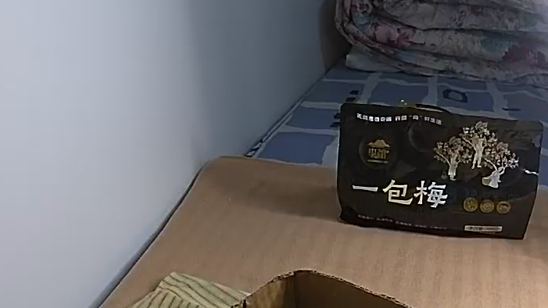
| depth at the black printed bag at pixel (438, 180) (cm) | 53.7 |
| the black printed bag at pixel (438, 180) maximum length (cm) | 23.5 |
